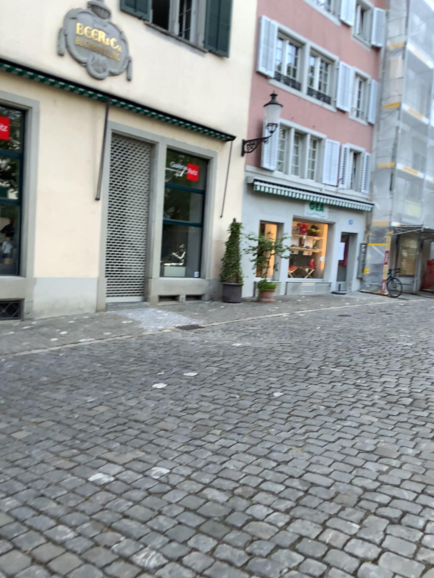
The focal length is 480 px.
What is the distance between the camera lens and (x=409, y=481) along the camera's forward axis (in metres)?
2.83

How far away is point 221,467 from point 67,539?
1.04 metres

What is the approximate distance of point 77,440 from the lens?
3527 mm

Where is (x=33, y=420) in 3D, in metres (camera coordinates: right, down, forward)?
(-1.52, 1.09, 3.94)

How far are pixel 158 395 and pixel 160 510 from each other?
213cm

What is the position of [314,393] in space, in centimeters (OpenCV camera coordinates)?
(93, 102, 460)

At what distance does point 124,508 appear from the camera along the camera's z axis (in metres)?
2.57

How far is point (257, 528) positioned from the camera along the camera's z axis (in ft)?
7.73

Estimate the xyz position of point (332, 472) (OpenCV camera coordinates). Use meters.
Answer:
(0.70, 1.14, 2.94)

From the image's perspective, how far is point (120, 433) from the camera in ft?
12.0

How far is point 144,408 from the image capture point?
13.9 ft

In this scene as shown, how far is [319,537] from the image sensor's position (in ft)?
7.45

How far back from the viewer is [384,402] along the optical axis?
4312mm

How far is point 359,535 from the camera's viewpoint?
229cm
